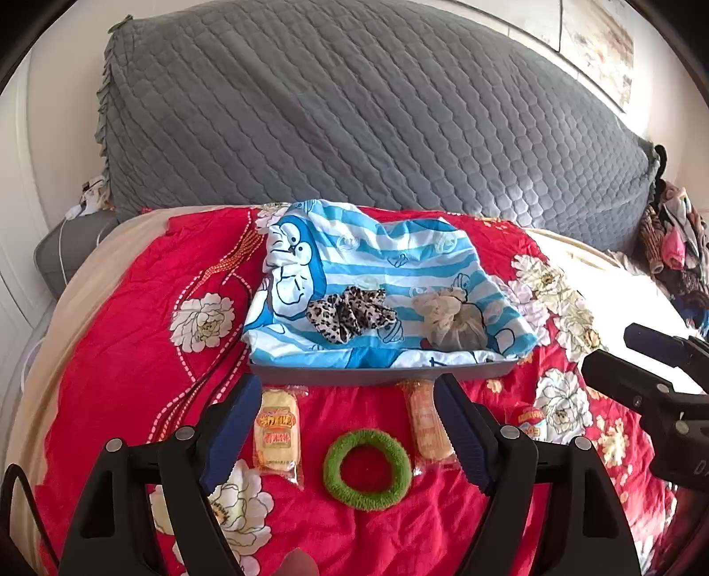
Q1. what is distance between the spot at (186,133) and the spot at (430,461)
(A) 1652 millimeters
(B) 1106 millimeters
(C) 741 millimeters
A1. C

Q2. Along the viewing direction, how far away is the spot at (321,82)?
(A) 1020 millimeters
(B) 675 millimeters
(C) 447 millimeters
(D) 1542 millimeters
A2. C

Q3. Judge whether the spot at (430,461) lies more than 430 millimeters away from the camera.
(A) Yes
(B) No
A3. B

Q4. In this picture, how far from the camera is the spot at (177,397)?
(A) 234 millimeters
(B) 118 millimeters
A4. A

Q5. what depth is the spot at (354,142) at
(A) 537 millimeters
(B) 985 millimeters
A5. A

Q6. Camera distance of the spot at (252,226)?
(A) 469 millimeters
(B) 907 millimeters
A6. A

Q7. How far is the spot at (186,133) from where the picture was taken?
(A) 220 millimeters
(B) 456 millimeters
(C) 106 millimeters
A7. B

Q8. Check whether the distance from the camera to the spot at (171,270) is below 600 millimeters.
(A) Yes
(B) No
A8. A

